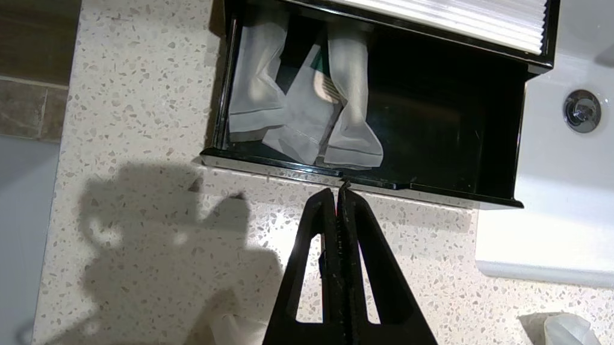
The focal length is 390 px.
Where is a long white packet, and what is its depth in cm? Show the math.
Location: (295, 139)
Endpoints: (287, 91), (333, 114)
Span in pixels = sqrt((333 - 287)**2 + (114 - 91)**2) = 51 px
Real span ~ 3.6 cm
Distance from the camera = focal length * real span / span in pixels = 390 * 3.6 / 51 = 27.5 cm
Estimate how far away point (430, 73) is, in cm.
29.8
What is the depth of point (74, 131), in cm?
26.9
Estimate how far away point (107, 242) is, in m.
0.27
